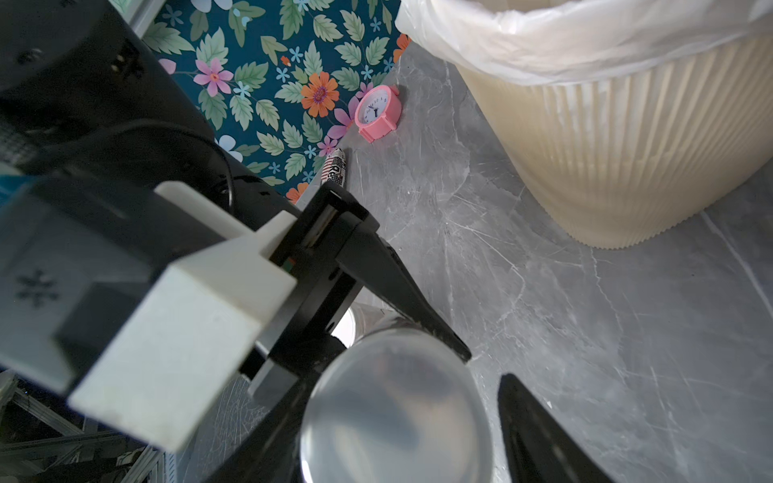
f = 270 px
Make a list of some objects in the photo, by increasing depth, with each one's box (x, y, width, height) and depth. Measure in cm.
- white plastic bag: [395, 0, 378, 85]; 10.2 cm
- beige ribbed trash bin: [457, 35, 316, 213]; 15.5 cm
- pink alarm clock: [355, 85, 47, 58]; 60.5 cm

